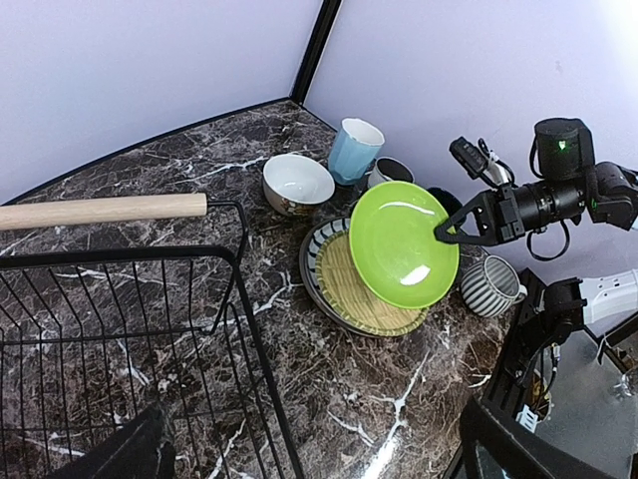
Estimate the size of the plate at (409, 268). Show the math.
Real span: about 15.0 cm
Opposite edges: (382, 184), (424, 307)
Span in the image = sqrt((424 - 382)^2 + (307 - 184)^2) = 130 px
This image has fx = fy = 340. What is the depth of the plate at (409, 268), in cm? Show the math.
Depth = focal length * real span / span in the image = 340 * 15.0 / 130 = 39.2 cm
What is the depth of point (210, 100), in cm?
65.3
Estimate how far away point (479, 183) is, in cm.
68.4
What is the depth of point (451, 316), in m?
0.520
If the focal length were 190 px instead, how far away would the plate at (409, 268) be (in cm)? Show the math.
Depth = focal length * real span / span in the image = 190 * 15.0 / 130 = 21.9 cm
